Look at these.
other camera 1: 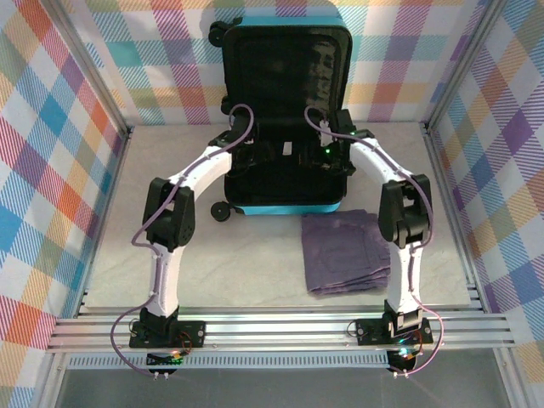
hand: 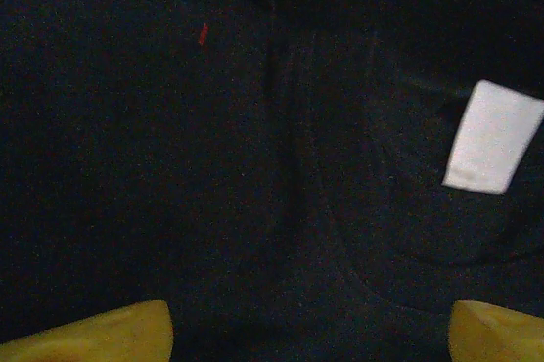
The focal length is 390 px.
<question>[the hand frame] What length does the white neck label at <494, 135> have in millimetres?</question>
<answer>47 millimetres</answer>
